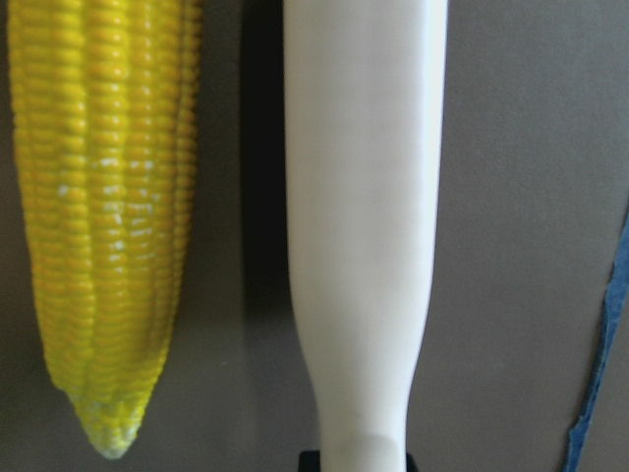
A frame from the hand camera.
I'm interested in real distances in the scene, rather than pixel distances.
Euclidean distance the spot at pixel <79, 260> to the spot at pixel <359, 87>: 8 cm
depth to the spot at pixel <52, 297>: 12 cm
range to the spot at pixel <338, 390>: 11 cm
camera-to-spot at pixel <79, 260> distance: 11 cm
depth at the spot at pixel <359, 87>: 10 cm
